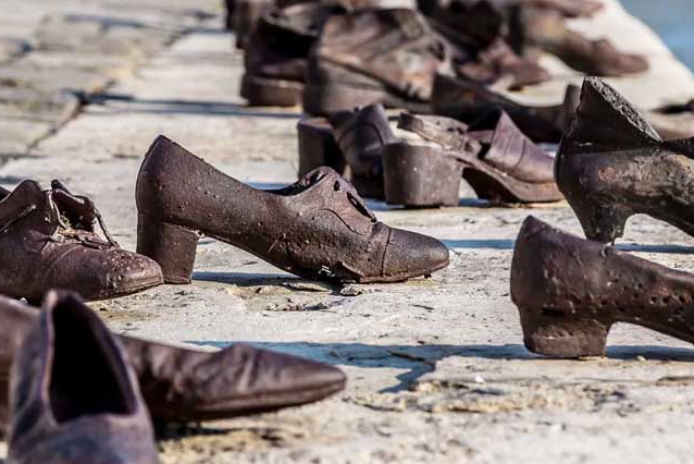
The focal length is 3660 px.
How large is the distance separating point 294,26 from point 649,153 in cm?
380

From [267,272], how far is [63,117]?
12.0 ft

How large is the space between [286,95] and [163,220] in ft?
14.2

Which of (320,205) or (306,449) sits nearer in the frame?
(306,449)

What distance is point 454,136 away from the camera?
7577 mm

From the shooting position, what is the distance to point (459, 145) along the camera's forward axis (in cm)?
757

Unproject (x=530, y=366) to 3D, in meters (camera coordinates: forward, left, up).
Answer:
(5.09, -0.26, -0.19)

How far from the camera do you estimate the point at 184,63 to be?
40.6 feet

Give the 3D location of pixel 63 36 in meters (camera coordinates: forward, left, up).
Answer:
(13.45, 1.04, 0.72)

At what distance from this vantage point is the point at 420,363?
5.11m

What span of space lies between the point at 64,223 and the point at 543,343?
0.98m

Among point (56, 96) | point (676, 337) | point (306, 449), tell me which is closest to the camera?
point (306, 449)

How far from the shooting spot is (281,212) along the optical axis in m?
5.95

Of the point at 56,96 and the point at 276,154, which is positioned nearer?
the point at 276,154

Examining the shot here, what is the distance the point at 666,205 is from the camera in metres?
6.59

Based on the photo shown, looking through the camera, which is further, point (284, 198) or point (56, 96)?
point (56, 96)

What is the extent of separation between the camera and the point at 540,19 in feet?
37.5

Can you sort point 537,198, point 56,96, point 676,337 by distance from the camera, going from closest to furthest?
point 676,337
point 537,198
point 56,96

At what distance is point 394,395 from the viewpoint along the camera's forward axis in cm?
478

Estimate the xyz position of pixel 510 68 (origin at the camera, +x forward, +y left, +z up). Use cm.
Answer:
(1081, -48, 48)

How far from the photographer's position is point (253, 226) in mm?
5942

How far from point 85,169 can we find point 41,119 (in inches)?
58.3

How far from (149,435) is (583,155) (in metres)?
2.67
